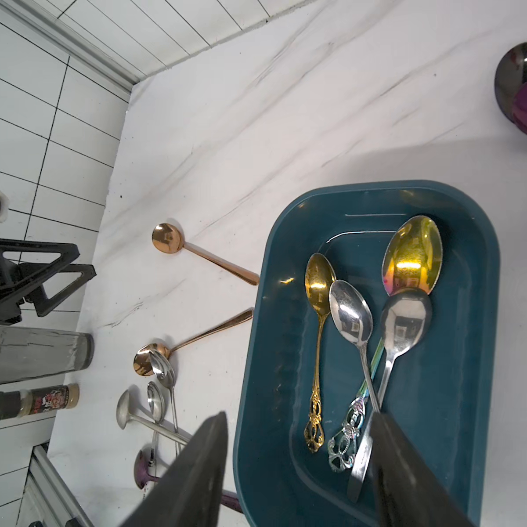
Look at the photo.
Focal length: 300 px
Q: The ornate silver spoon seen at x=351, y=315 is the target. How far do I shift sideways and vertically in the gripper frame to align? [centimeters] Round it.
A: right by 4, then down by 6
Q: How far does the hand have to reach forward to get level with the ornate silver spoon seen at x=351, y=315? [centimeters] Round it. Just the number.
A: 14
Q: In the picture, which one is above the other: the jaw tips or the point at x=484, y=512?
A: the jaw tips
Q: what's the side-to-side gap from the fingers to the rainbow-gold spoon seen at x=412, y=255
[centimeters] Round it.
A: right by 8
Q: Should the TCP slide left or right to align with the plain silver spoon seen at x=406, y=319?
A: right
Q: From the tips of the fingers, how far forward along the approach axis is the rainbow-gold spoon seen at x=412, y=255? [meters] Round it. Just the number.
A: 0.13
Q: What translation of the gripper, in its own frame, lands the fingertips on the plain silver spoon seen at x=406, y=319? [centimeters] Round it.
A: right by 8, then down by 5, then forward by 12
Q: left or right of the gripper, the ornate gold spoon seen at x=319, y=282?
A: right
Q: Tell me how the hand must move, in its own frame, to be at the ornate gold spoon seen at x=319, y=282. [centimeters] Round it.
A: right by 2, then down by 4, then forward by 16
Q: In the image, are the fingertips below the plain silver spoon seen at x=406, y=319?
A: yes
